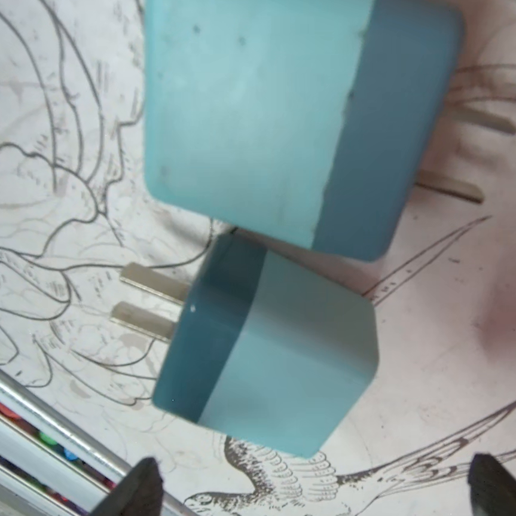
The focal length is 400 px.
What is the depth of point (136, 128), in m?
0.091
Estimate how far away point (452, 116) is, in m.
0.084
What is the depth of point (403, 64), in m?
0.056
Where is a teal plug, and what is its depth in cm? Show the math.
Position in the image: (302, 61)
Opposite edges: (146, 65), (430, 133)
Size in the image = √((430 − 146)² + (133 − 65)²) = 292 px
Physical size ≈ 4.4 cm
Distance = focal length × physical size / size in the image = 400 × 4.4 / 292 = 6.0 cm
